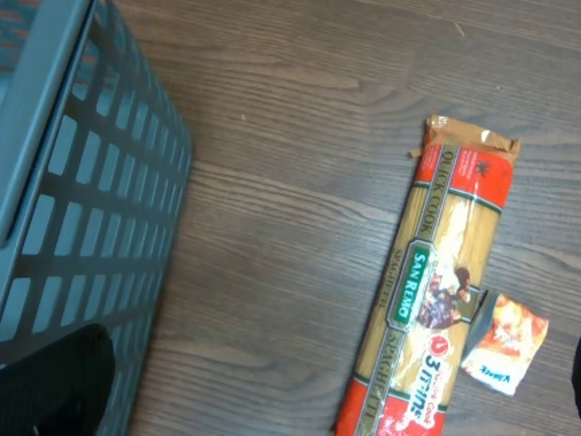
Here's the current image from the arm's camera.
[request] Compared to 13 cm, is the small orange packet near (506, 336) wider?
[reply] Nope.
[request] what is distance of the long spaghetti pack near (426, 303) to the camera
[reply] The long spaghetti pack near (426, 303) sits about 37.1 cm away.
